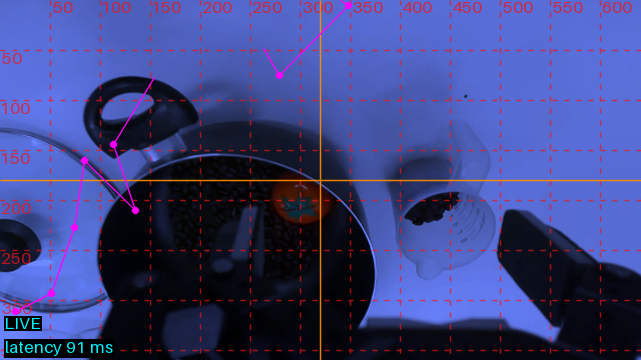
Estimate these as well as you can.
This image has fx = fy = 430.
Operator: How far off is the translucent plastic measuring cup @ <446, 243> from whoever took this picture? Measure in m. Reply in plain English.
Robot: Looks like 0.494 m.
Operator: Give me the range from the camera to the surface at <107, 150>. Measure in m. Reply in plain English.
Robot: Approximately 0.324 m.
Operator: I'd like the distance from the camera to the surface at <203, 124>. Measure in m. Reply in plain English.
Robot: The camera is 0.431 m from the surface at <203, 124>.
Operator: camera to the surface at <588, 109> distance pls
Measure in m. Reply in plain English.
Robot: It's 0.420 m away.
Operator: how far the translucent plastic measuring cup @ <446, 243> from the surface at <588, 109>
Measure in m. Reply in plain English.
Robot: ~0.191 m
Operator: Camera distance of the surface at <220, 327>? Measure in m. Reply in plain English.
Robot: 0.113 m from the camera.
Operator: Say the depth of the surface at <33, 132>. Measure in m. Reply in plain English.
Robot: Its depth is about 0.435 m.
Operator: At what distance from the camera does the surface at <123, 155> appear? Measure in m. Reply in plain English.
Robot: Around 0.448 m.
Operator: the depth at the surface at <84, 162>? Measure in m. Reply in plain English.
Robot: Its depth is about 0.454 m.
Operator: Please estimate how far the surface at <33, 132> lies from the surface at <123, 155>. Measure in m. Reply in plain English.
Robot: Just about 0.093 m.
